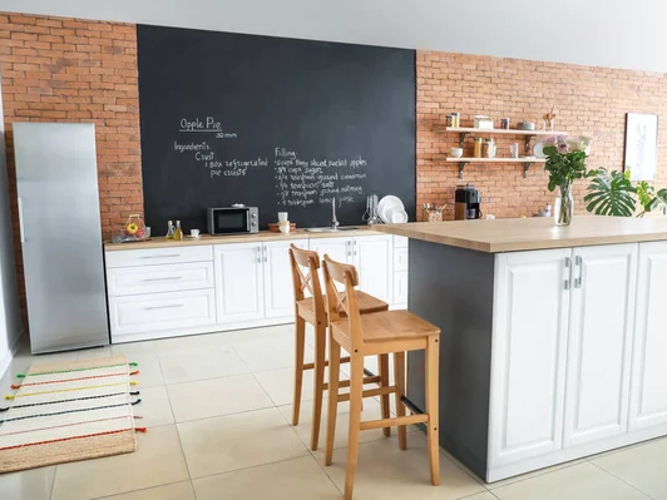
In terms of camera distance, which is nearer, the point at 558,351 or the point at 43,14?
the point at 558,351

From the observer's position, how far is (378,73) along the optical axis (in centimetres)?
570

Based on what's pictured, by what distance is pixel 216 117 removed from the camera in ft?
16.7

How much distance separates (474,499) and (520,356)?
2.09 feet

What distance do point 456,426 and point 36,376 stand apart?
294 cm

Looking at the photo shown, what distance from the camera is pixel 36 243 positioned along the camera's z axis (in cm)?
412

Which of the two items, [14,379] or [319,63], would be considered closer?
[14,379]

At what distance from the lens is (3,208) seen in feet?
13.9

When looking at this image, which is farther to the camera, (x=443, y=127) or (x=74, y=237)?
(x=443, y=127)

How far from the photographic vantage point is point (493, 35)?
5.59 metres

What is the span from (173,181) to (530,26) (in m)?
3.92

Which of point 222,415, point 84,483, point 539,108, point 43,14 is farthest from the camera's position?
point 539,108

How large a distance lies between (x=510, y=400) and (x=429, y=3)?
3863mm

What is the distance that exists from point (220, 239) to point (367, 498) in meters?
2.91

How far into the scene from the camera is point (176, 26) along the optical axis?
4.84 m

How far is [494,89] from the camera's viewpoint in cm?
629

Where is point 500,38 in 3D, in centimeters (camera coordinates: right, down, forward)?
(177, -225, 567)

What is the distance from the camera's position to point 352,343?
218cm

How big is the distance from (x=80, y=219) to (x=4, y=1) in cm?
185

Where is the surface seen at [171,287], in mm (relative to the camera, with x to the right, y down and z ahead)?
(-1418, 328, 4581)

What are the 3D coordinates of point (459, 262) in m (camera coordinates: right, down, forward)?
(0.59, 0.06, 2.50)

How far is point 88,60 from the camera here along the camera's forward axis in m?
4.63

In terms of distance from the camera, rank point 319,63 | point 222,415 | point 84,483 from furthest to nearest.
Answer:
point 319,63, point 222,415, point 84,483
